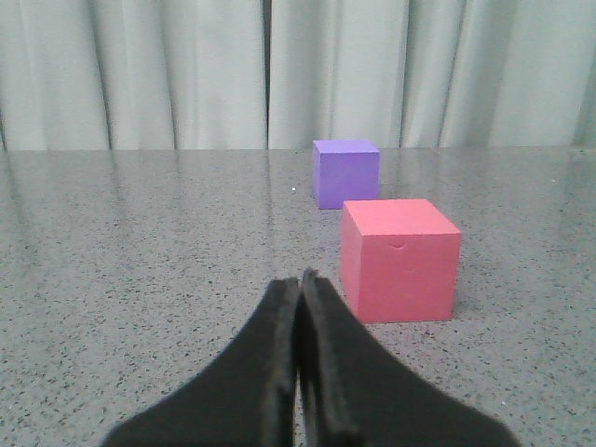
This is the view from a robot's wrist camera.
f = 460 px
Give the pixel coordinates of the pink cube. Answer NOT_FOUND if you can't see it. <400, 260>
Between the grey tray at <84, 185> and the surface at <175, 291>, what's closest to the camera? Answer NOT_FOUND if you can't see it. NOT_FOUND
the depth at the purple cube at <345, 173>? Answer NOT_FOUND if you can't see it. 45.7cm
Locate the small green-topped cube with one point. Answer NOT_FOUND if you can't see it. NOT_FOUND
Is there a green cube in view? nope
